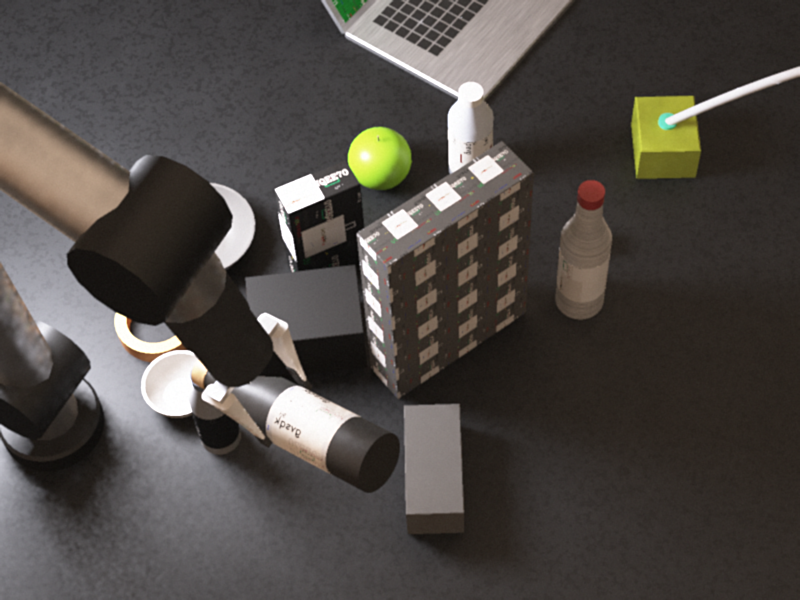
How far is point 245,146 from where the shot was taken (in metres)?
2.14

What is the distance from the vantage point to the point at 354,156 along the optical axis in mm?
2048

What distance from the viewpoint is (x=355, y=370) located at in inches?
76.84

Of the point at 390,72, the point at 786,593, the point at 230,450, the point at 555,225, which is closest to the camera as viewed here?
the point at 786,593

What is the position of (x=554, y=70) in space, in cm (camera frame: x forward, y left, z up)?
(218.8, -21.2, 31.5)

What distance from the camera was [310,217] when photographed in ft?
6.24

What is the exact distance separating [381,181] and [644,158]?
0.34 metres

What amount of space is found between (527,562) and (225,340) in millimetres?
599

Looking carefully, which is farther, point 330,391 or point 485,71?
point 485,71

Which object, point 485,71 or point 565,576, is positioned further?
point 485,71

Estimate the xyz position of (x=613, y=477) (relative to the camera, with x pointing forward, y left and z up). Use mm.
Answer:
(1864, -250, -207)

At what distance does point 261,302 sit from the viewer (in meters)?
1.91

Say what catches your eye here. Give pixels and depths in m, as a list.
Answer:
- box (313, 317): 1.894 m

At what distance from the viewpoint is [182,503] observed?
1.87m

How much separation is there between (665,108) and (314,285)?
1.726 ft

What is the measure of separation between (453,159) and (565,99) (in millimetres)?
207

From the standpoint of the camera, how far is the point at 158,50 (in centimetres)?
223.3

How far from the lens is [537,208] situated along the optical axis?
6.786ft
